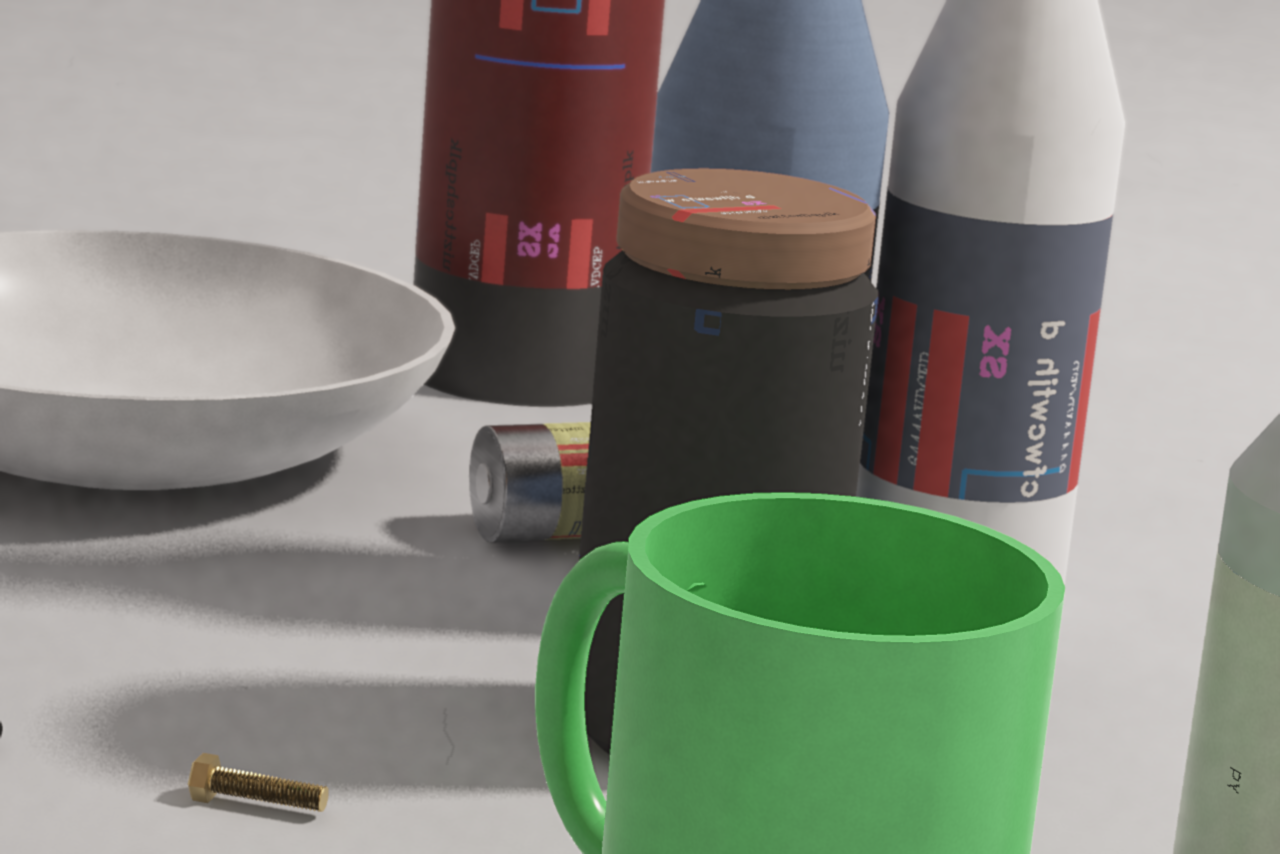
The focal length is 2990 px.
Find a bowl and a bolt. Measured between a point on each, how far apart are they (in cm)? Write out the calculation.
Bowl: pixel (193, 346), depth ≈ 96.0 cm
Bolt: pixel (251, 786), depth ≈ 65.6 cm
Difference in the image plane ≈ 12.0 cm
Depth difference = 96.0 − 65.6 = 30.4 cm
Total distance = √(difference in the image plane² + depth difference²) = √(12.0² + 30.4²) = 32.7 cm
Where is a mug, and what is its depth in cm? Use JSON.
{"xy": [805, 700], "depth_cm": 50.5}
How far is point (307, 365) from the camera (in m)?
0.945
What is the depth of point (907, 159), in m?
0.775
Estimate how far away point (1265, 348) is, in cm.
113.1
